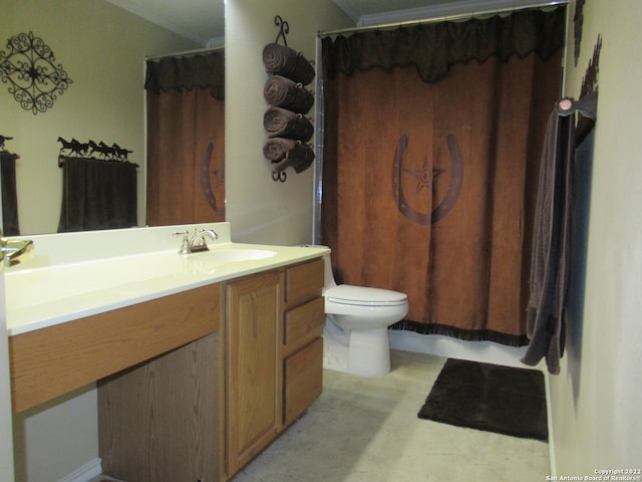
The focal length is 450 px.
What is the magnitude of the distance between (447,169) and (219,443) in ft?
6.61

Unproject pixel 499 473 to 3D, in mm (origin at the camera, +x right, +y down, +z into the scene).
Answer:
(675, 880, 1713)

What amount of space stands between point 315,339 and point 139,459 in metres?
0.82

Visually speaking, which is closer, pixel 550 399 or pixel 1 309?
pixel 1 309

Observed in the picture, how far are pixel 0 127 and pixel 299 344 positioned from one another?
1.27m

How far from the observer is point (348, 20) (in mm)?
3373

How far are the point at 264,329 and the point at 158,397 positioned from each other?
1.36 ft

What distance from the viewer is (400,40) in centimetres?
276

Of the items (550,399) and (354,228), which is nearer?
(550,399)

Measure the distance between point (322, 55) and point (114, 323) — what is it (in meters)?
2.46

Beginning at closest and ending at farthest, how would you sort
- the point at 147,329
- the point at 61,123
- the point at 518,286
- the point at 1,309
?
1. the point at 1,309
2. the point at 147,329
3. the point at 61,123
4. the point at 518,286

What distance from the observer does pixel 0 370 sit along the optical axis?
66 cm

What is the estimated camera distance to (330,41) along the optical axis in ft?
9.64

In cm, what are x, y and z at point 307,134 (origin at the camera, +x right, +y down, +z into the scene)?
(-8, -63, 265)

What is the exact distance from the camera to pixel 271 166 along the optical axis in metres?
2.52

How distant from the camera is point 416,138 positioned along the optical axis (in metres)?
2.78

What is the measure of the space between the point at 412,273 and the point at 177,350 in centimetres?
172

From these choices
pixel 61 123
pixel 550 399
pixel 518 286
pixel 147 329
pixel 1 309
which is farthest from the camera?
pixel 518 286

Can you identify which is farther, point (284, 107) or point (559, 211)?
point (284, 107)

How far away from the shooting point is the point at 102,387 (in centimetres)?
164

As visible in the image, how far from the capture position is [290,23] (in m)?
2.65

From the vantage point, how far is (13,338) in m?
0.81

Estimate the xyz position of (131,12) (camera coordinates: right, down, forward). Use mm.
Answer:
(-686, -828, 1639)
